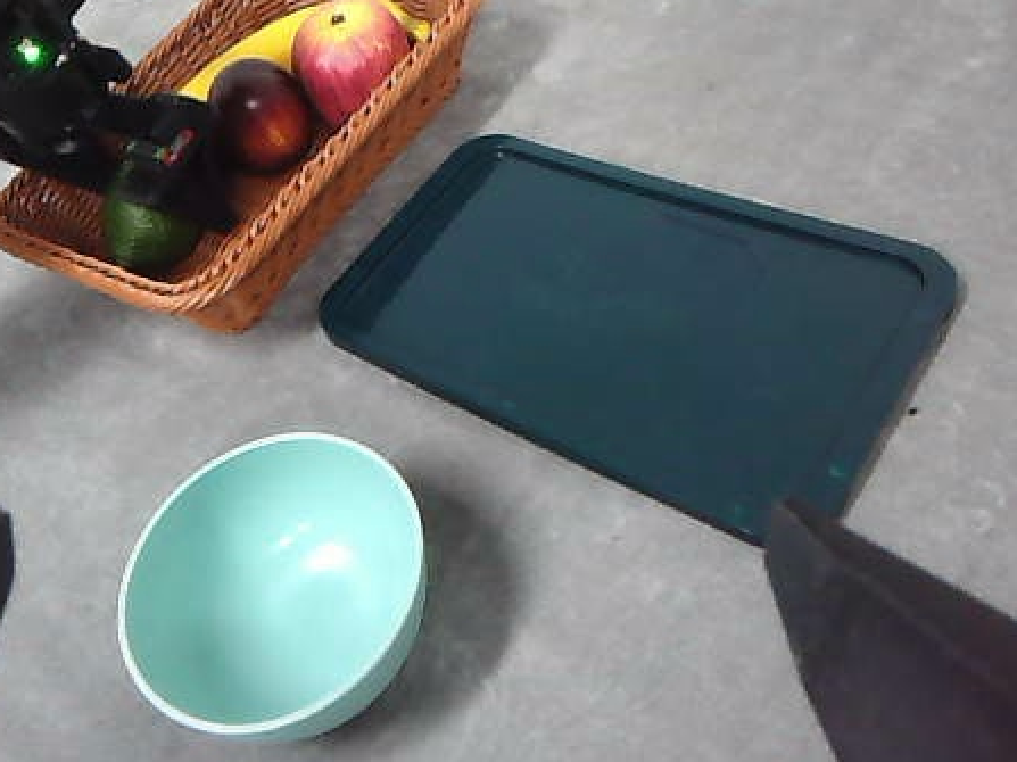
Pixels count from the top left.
Since the dark green tray @ <717, 349> won't move, the wicker basket @ <44, 221> must go to the right in the image to meet it.
For the dark green tray @ <717, 349> versus the wicker basket @ <44, 221> in the camera frame, the vertical direction is down.
